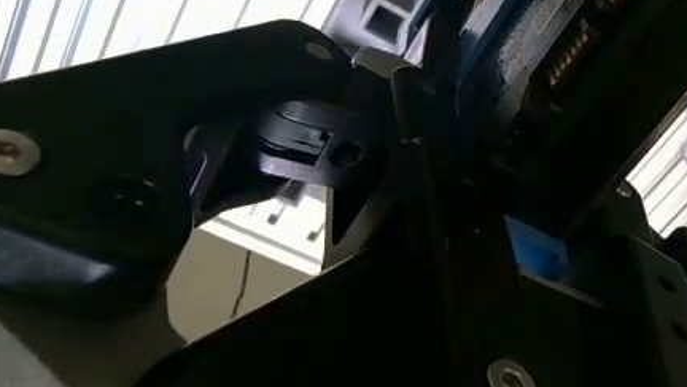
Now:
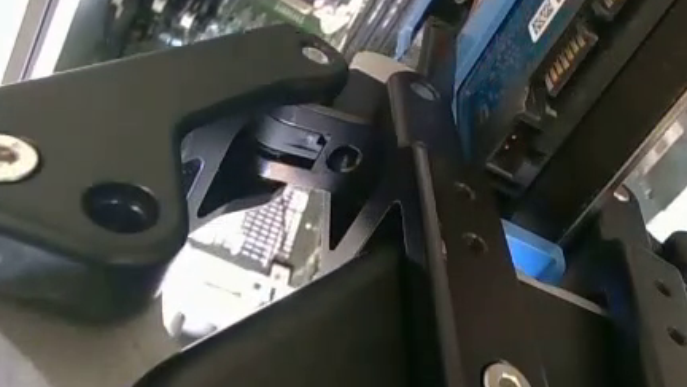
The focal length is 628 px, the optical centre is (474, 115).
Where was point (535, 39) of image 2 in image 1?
moved
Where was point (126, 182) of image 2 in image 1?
on the gripper
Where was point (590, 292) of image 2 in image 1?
on the gripper
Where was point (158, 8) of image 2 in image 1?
out of view
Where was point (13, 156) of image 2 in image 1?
on the gripper
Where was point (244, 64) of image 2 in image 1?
on the gripper
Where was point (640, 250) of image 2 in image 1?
on the gripper
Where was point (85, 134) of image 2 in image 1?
on the gripper
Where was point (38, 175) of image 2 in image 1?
on the gripper
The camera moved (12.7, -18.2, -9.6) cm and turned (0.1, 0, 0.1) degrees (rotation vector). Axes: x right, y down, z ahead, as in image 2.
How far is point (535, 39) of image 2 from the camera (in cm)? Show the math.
Match in image 1: it moved, so can't triangulate
Depth ≈ 11.0 cm
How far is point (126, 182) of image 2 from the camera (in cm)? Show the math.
Match in image 1: it moves with the camera, so can't triangulate
Depth ≈ 6.6 cm
